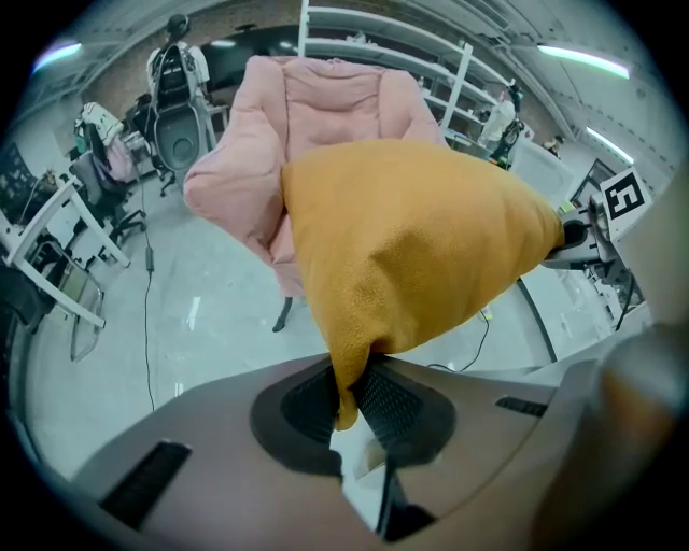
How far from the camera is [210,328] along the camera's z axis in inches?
22.26

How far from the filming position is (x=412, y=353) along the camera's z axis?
2.054ft

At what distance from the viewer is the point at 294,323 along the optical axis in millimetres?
646

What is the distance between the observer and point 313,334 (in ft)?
2.076

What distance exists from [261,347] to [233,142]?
2.145 feet

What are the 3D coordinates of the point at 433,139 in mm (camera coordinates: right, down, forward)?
(272, -418, 387)

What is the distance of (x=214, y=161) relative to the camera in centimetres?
16.1

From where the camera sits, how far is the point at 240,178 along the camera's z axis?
18.9 cm

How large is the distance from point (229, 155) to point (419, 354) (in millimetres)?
848

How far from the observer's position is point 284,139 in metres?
0.427

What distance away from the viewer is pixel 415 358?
2.014 feet

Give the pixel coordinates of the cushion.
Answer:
(415,242)

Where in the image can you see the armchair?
(313,117)

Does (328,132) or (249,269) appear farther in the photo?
(249,269)

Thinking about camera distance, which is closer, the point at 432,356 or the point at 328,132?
the point at 328,132

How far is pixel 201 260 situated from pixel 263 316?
55.5cm

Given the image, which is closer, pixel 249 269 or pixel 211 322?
pixel 211 322

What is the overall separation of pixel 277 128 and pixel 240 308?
0.705m

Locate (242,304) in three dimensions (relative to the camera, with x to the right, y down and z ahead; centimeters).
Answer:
(-46.4, 14.0, 65.3)
